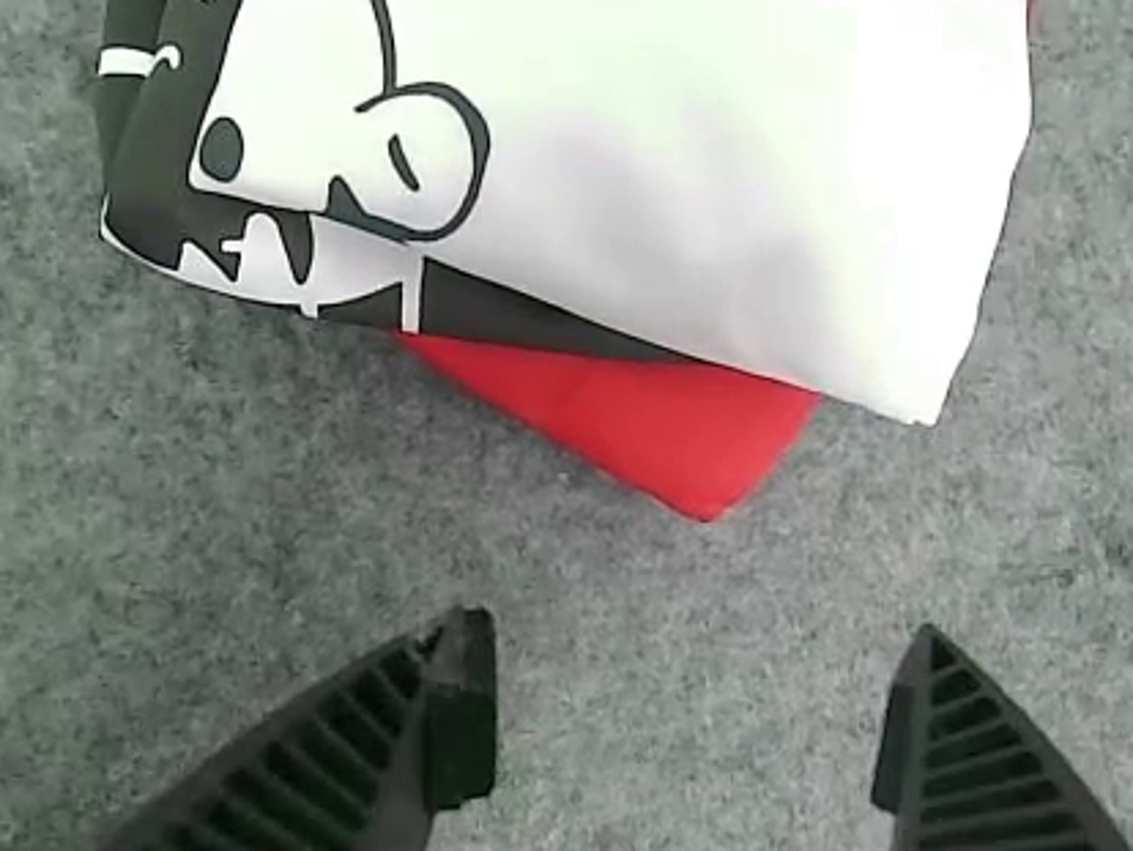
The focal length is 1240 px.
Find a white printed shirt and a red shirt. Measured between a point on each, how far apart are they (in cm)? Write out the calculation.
White printed shirt: at (737, 36), depth ~ 21.2 cm
Red shirt: at (636, 422), depth ~ 25.7 cm
Gap across the image ~ 6.7 cm
Depth gap = 25.7 - 21.2 = 4.5 cm
Straight-line distance = sqrt(gap across the image**2 + depth gap**2) = sqrt(6.7**2 + 4.5**2) = 8.1 cm
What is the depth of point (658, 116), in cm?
20.8
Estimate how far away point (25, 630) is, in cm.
25.1
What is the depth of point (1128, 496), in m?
0.319
